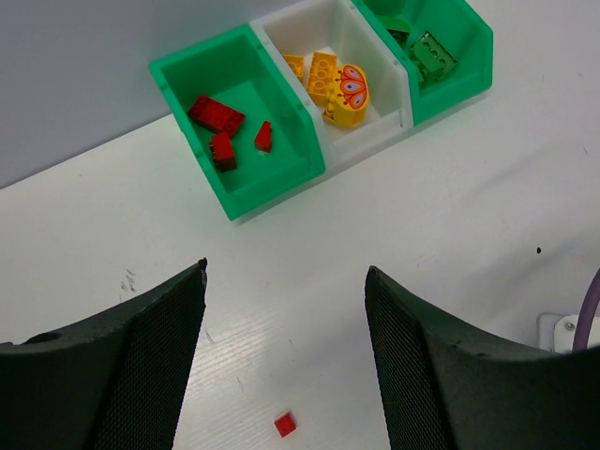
<question>How far into the scene is pixel [66, 371], counting from the camera? Answer in a sentence.</question>
<answer>It's roughly 61 millimetres from the lens.</answer>
<question>Please identify which of pixel [153, 377] and pixel [150, 103] is nearest the camera. Tell me briefly.</question>
<answer>Pixel [153, 377].</answer>
<question>Is distance camera to pixel [314, 168] smaller than 700 millimetres? (Y/N)</question>
<answer>Y.</answer>
<question>Pixel [312, 156] and pixel [463, 137]: which of them is farther from the lens? Tell me briefly.</question>
<answer>Farther: pixel [463, 137]</answer>
<question>Tell me how far into the scene pixel [387, 40] sits, measured from the camera. Answer in a sentence.</question>
<answer>Its depth is about 406 millimetres.</answer>
<question>how far between pixel [150, 103] and pixel [153, 377]
Tell me briefly.</question>
<answer>Straight line: 409 millimetres.</answer>
<question>Work out how far pixel [312, 156] is from pixel [387, 40]. Tell me briefly.</question>
<answer>Best guess: 156 millimetres.</answer>
